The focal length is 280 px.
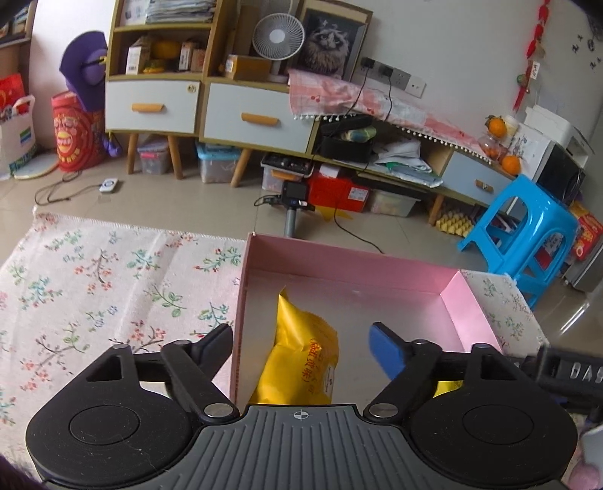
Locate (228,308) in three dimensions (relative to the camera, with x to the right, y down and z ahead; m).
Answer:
(-0.067, 0.043, 0.247)

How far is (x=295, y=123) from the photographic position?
2.784 ft

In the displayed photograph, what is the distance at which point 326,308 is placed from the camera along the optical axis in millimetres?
269

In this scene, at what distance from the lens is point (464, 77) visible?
0.934 metres

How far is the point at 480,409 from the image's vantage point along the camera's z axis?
2.06 inches

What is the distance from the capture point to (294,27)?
70.6cm

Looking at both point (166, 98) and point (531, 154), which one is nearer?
point (166, 98)

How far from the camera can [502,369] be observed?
7.2cm

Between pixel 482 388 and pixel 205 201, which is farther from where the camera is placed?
pixel 205 201

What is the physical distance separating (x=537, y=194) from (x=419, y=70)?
0.710 m

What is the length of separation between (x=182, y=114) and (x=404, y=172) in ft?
2.672

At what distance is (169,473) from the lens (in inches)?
1.46

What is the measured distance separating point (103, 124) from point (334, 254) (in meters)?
1.191

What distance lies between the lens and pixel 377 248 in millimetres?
960

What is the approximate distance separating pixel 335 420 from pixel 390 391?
2.0cm

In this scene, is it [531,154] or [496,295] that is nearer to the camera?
[496,295]

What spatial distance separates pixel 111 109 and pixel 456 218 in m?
1.574

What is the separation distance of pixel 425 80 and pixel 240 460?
1362 millimetres

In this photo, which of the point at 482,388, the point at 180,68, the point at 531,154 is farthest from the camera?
the point at 531,154

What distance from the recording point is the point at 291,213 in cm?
85.2

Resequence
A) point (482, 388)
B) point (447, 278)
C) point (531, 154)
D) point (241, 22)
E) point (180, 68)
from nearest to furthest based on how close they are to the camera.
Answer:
point (482, 388) < point (447, 278) < point (241, 22) < point (180, 68) < point (531, 154)

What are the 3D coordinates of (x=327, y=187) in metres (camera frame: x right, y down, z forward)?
(0.093, -0.269, 1.012)

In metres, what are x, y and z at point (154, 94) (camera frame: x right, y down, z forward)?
(-0.487, -0.545, 0.715)
